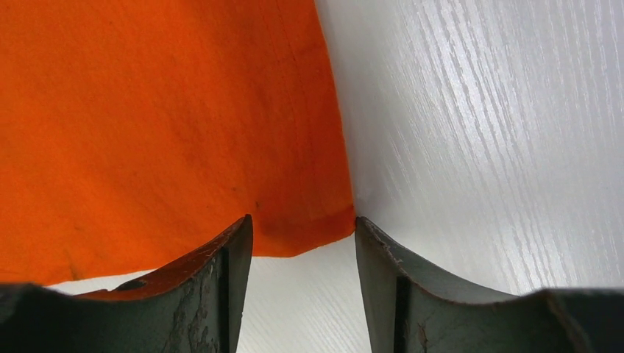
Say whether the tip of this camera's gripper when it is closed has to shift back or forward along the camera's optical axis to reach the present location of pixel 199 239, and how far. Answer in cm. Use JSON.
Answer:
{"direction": "forward", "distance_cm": 2.1}

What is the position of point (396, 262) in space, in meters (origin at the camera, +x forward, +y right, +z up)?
(0.090, 0.024, -0.024)

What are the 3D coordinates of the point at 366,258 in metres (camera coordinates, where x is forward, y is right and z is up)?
(0.120, 0.020, -0.030)

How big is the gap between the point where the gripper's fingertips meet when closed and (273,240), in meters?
0.02

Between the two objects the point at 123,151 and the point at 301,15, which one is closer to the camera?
the point at 301,15

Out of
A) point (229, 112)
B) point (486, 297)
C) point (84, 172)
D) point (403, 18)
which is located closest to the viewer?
point (486, 297)

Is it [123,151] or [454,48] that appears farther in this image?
[123,151]

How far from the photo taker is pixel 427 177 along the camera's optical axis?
13.5 centimetres

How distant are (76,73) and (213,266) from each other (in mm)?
120

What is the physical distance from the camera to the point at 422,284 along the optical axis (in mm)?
73

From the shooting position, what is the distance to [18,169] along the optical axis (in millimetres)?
170

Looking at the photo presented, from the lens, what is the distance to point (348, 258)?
0.522ft

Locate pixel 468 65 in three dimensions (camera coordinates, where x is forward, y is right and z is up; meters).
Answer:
(0.115, 0.057, 0.041)

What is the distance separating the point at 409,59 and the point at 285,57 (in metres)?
0.05

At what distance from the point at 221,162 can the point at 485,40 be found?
4.60 inches

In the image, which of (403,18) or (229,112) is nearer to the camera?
(403,18)

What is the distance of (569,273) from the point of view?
0.468 feet

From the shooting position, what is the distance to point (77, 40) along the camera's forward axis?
0.14 metres

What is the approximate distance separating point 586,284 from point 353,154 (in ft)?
0.40

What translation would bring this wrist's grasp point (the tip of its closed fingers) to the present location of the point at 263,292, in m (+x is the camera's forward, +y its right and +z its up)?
(0.030, -0.024, -0.043)

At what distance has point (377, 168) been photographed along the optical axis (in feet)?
0.45

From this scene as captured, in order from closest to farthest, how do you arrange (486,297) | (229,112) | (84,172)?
(486,297)
(229,112)
(84,172)

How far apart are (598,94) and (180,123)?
0.540ft

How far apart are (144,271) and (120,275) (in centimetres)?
1.9

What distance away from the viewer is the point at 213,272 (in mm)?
86

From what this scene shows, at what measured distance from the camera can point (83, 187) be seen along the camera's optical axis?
168 millimetres

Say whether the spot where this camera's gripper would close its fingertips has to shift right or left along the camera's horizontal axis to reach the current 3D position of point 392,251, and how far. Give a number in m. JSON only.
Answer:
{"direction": "right", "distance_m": 0.029}
